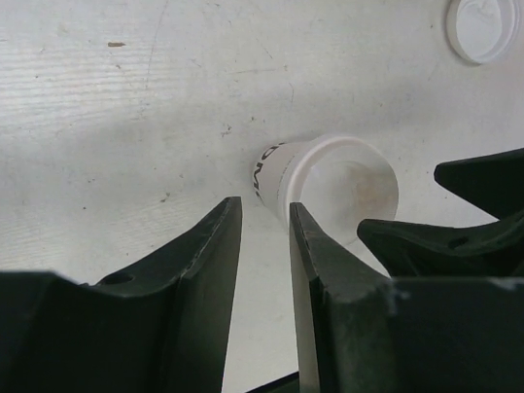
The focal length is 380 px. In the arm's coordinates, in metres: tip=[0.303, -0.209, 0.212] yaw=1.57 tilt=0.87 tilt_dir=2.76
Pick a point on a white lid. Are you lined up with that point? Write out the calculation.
White lid: at (485, 13)
Going straight down, the gripper lands at: (180, 162)
Offset right in the image ≈ 0.338 m
Offset up in the image ≈ 0.162 m
Image right, in the arm's axes = (cos(yaw), sin(yaw)) = (cos(1.57), sin(1.57)) = (0.001, 1.000)
Image up, in the arm's axes = (-sin(yaw), cos(yaw)) = (-1.000, 0.001)
Move = offset right × image right + offset up × image up = 0.338 × (0.001, 1.000) + 0.162 × (-1.000, 0.001) = (-0.162, 0.338) m
New position = tip + move = (0.303, -0.209) + (-0.162, 0.338) = (0.141, 0.129) m
Distance to move = √((-0.162)² + 0.338²) = 0.375 m
Lined up (within 0.02 m)? 0.375 ≥ 0.02, so no
